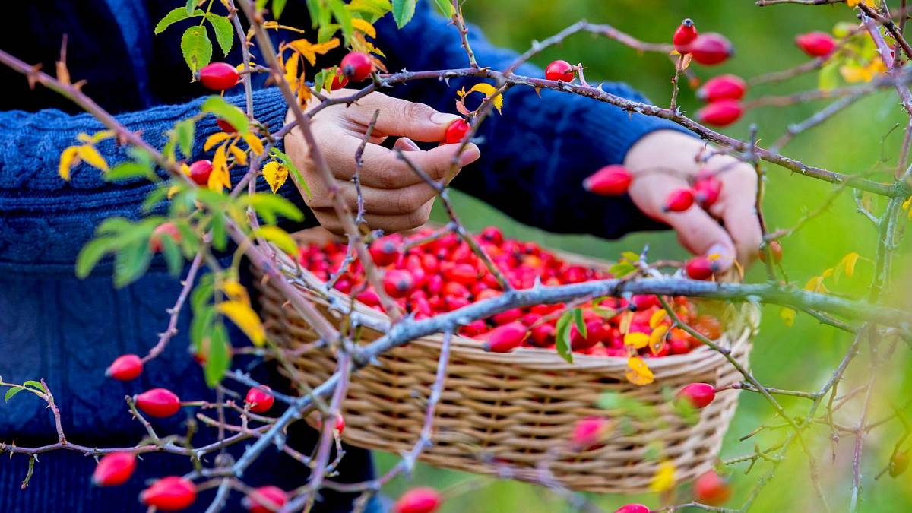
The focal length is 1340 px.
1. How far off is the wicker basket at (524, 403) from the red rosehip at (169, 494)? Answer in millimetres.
356 millimetres
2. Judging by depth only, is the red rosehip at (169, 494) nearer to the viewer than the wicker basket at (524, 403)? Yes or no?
Yes
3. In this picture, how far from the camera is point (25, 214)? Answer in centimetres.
80 centimetres
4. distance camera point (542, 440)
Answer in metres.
0.86 metres
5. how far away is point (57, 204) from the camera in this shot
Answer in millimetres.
802 millimetres
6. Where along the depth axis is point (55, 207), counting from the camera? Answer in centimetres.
80 centimetres
